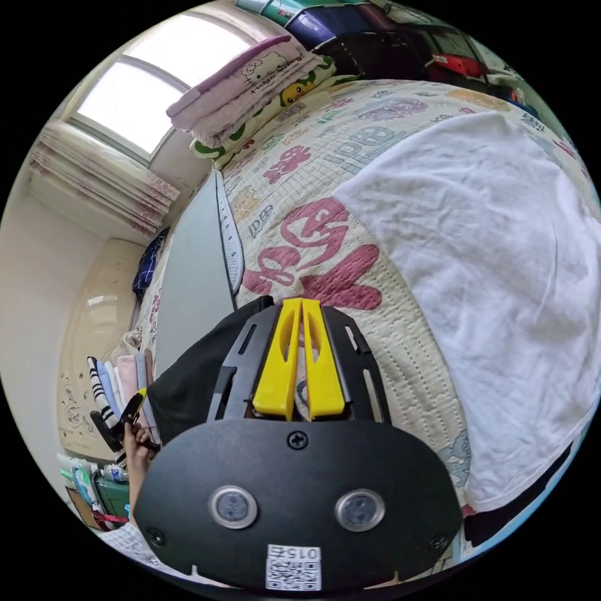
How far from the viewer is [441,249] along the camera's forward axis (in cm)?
9.7

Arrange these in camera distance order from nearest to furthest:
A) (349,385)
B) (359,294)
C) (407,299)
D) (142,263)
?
(349,385)
(407,299)
(359,294)
(142,263)

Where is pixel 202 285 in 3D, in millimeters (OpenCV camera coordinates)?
(-193, -39, 320)

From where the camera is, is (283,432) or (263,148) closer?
(283,432)

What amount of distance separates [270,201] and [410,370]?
33.4 cm

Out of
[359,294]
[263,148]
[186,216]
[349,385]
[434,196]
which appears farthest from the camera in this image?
[186,216]

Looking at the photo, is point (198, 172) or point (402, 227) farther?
point (198, 172)

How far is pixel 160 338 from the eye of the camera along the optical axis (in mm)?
430

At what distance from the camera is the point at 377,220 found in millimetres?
128

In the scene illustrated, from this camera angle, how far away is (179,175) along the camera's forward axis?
99.3 cm

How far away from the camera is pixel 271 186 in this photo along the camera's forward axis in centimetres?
31.8

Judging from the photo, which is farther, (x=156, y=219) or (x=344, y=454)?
(x=156, y=219)

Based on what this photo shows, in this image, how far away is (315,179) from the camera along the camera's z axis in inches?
9.36

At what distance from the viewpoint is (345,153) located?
219 mm

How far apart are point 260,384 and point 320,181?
27.7 cm

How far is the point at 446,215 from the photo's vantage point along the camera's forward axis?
87mm

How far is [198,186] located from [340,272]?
1.610 m

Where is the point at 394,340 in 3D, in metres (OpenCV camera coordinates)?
(0.075, 0.028, 0.126)

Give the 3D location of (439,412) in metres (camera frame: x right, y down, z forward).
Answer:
(0.101, 0.077, 0.088)

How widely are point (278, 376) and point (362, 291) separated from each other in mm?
116

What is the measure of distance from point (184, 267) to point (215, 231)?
0.542 ft

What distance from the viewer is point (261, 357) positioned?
0.254 ft
